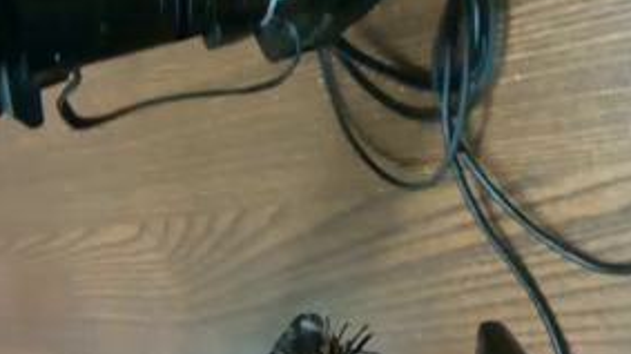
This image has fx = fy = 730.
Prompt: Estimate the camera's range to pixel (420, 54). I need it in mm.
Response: 366 millimeters.

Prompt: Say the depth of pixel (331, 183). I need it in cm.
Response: Maybe 43.6 centimeters.

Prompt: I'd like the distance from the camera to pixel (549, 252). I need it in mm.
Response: It's 337 millimeters away.

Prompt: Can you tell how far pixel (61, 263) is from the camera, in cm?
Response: I'd estimate 72.8 centimeters.

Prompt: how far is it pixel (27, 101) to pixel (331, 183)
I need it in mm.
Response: Looks like 243 millimeters.

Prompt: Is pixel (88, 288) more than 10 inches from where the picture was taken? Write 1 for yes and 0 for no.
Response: 1

